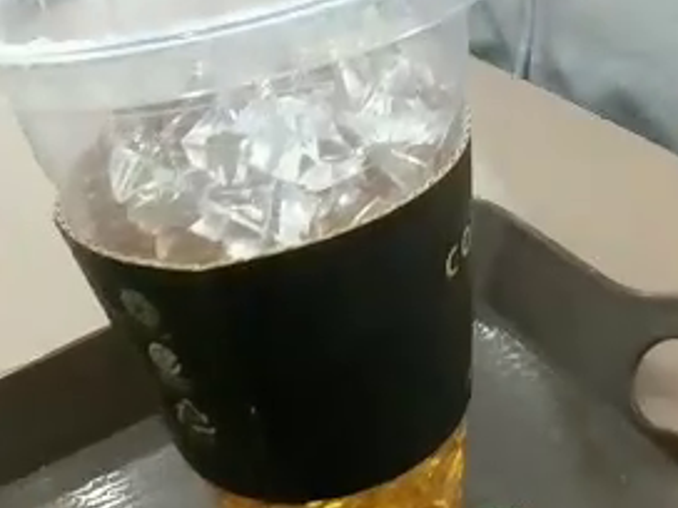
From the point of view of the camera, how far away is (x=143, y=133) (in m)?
0.122

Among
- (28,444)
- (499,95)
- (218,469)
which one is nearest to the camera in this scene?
(218,469)

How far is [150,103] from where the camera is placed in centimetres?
11.7

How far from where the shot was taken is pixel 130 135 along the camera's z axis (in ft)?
0.401

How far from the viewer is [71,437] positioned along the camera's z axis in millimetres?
263

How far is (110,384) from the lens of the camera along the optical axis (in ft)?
0.877

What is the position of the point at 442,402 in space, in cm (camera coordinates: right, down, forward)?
(2.0, 2.8, 16.9)

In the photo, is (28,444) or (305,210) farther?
(28,444)

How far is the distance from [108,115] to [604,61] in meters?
0.397

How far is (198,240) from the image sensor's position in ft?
0.434

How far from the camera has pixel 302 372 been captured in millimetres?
145

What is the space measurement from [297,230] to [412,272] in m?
0.023

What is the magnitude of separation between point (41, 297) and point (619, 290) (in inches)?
8.59

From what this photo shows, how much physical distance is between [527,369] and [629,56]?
25.4 cm

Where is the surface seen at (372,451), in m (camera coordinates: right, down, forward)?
(0.006, 0.036, 0.162)

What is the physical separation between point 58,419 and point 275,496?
121 millimetres

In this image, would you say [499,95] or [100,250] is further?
[499,95]

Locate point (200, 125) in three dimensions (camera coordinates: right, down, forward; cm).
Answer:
(-1.9, -1.7, 12.1)

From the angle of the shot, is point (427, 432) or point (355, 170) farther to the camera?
point (427, 432)

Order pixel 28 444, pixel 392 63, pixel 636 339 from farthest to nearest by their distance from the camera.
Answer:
pixel 28 444 → pixel 636 339 → pixel 392 63

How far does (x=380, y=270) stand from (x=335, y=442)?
36mm

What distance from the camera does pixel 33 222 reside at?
1.288ft

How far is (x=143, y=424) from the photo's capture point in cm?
26.9
